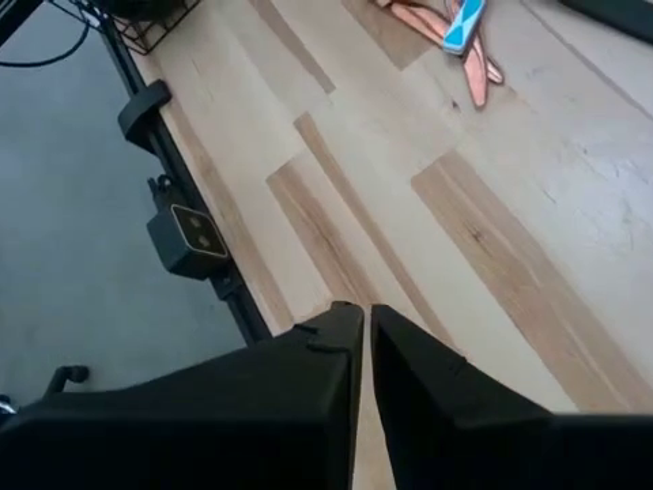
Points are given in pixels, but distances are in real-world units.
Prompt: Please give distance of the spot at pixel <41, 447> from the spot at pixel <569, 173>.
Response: approx. 0.295m

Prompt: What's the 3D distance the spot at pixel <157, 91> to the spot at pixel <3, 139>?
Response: approx. 2.121m

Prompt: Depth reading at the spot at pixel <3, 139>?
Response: approx. 2.024m

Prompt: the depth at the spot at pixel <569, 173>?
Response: approx. 0.268m

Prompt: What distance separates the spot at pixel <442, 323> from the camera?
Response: approx. 0.279m

